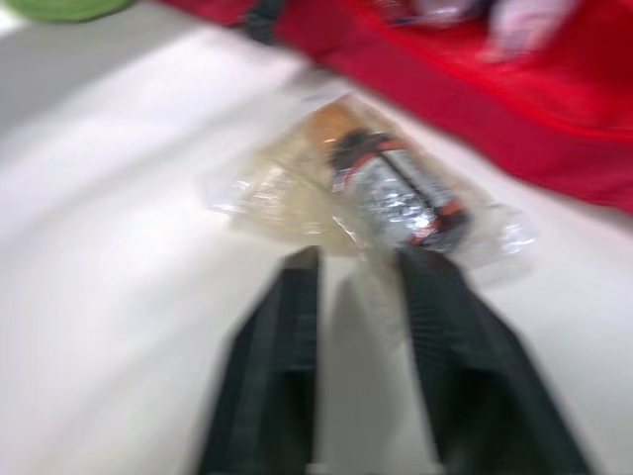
The depth gap between the point at x=291, y=175 and the farther point at x=231, y=33 is 6 centimetres.
The point at x=351, y=294 lies at a distance from the point at x=477, y=257 of about 4 centimetres.
The range from the camera to the point at x=477, y=257 is 12 centimetres.
